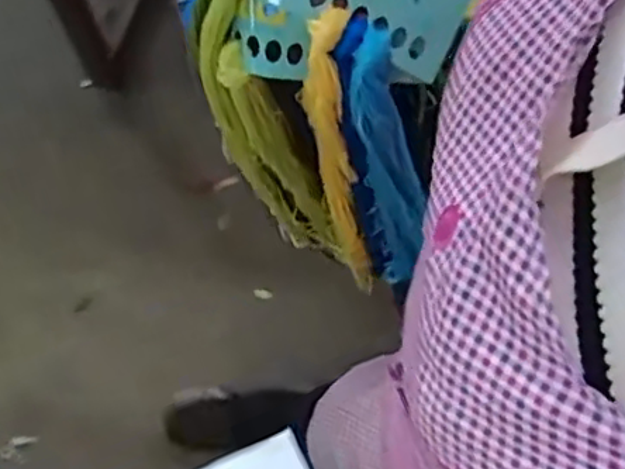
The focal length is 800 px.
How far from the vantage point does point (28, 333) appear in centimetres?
138.2

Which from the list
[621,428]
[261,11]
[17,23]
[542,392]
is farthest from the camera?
[17,23]

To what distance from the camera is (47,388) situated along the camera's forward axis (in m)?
1.371

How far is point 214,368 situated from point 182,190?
0.316m

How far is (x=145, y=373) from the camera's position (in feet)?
4.550

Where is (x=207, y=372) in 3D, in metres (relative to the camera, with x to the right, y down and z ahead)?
(-0.179, 0.236, 1.386)

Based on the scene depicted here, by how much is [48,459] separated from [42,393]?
10.8cm

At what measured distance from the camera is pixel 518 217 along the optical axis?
0.249 meters

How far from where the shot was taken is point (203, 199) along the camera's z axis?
1444 millimetres

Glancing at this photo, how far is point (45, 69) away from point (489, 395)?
58.42 inches

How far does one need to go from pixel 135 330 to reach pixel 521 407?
1.216 meters

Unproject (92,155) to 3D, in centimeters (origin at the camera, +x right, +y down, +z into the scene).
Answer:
(-37.7, -13.5, 139.5)

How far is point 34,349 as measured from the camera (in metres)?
1.378

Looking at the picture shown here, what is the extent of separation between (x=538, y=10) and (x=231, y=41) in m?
0.208

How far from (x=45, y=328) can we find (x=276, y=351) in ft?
1.289

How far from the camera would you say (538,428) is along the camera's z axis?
243 mm

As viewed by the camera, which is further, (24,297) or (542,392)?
(24,297)

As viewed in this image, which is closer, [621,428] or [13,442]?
[621,428]

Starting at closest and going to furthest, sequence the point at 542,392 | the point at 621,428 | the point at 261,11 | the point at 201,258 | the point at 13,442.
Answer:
the point at 621,428 < the point at 542,392 < the point at 261,11 < the point at 13,442 < the point at 201,258

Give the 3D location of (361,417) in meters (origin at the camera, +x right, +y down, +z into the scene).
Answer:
(0.043, 0.160, 0.703)

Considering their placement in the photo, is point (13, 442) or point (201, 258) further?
point (201, 258)

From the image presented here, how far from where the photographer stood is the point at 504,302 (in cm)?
25.5

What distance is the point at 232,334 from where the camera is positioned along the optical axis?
141.0cm
